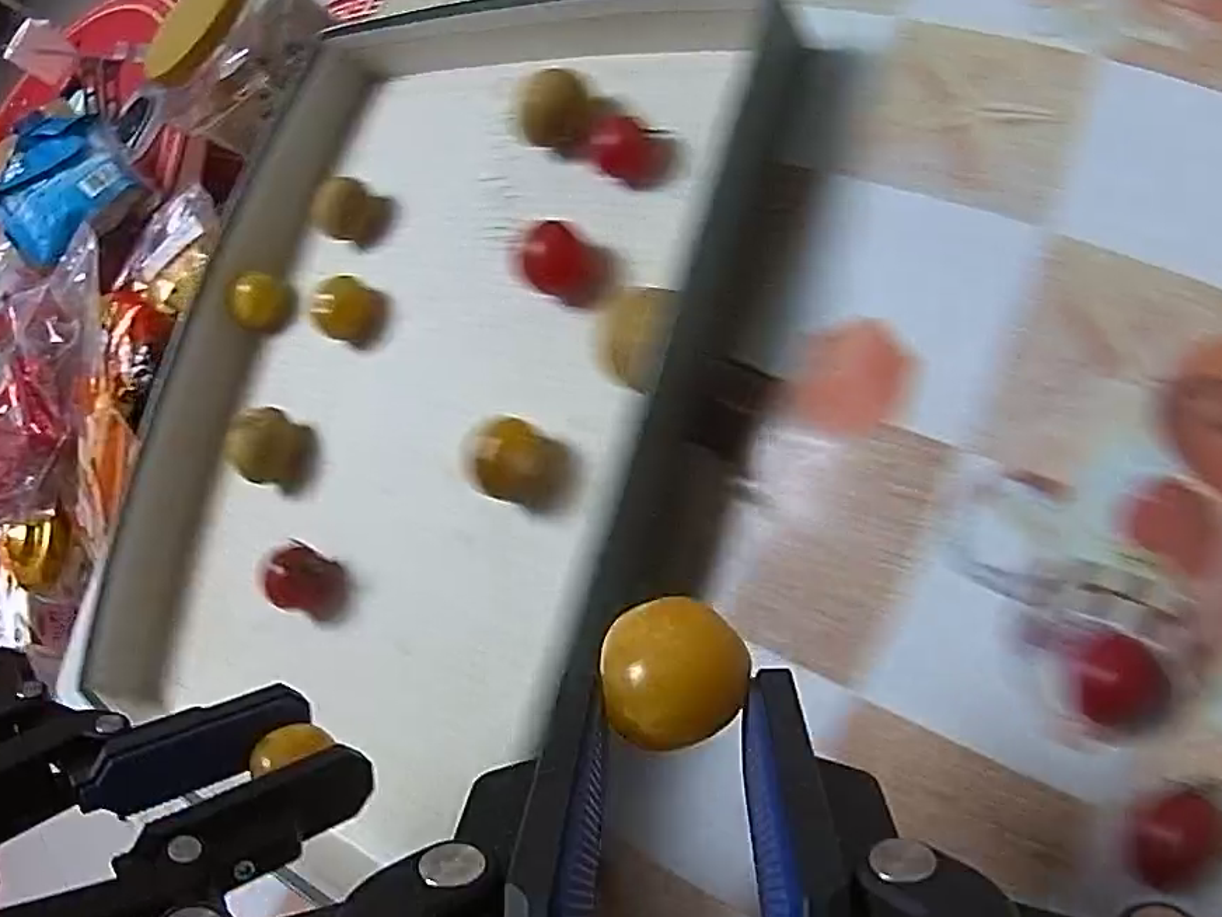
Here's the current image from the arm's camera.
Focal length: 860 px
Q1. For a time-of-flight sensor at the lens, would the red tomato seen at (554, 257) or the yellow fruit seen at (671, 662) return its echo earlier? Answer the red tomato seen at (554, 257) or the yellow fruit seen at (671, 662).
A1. the yellow fruit

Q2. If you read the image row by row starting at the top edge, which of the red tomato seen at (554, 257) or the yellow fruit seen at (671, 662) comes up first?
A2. the red tomato

